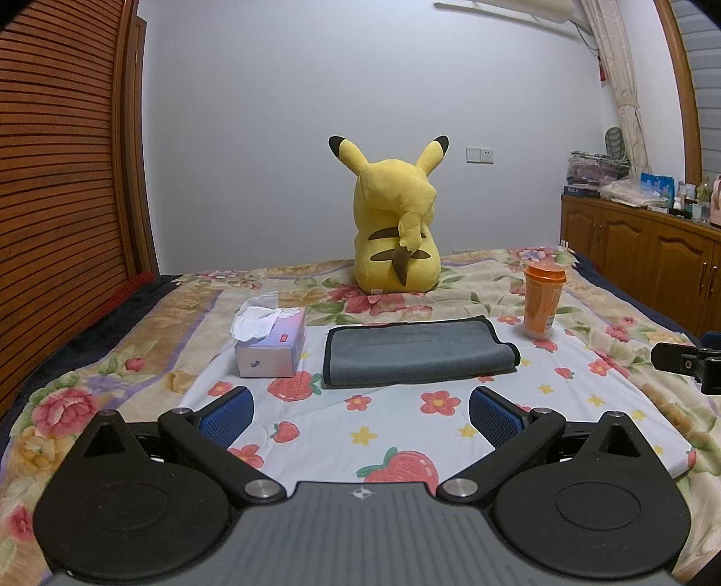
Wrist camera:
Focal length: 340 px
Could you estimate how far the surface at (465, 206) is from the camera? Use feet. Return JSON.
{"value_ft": 6.0}
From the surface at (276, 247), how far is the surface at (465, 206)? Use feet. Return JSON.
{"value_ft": 3.7}
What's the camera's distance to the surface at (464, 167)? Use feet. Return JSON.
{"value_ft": 5.7}
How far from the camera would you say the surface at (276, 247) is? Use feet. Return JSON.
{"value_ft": 6.0}
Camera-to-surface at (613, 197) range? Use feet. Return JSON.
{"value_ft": 4.4}
